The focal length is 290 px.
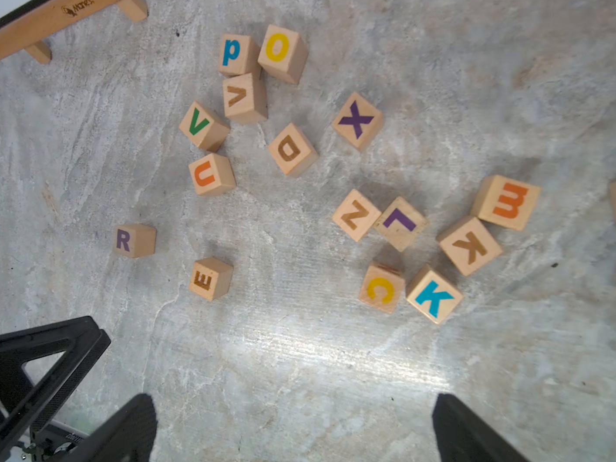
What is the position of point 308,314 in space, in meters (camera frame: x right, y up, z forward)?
(-0.001, -0.078, 0.288)

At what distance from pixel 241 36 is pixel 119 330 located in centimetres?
34.8

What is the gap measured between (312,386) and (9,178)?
49.4cm

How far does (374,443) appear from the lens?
0.277m

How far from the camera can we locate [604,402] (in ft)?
0.731

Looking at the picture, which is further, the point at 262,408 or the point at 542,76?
the point at 262,408

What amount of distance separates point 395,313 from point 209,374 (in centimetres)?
21.9

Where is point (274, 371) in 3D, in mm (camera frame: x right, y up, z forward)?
(-36, -138, 302)

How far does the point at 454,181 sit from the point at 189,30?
0.959 feet

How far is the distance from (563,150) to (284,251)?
0.765 ft

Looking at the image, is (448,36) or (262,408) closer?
(448,36)

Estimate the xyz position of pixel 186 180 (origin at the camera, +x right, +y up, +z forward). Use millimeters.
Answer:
(-134, 51, 318)

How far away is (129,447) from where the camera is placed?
0.253 ft

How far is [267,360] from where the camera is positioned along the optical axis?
0.998 feet

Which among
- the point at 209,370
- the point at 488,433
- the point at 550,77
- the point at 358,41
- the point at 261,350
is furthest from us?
the point at 209,370

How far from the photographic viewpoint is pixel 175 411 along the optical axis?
34.6 cm

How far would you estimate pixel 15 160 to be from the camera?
0.398 metres

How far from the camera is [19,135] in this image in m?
0.393

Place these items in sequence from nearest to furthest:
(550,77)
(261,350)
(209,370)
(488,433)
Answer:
(488,433)
(550,77)
(261,350)
(209,370)

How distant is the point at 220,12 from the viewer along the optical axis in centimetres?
29.3

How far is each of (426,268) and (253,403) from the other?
8.94 inches

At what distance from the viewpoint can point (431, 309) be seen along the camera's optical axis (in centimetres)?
22.6

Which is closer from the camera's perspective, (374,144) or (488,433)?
(488,433)
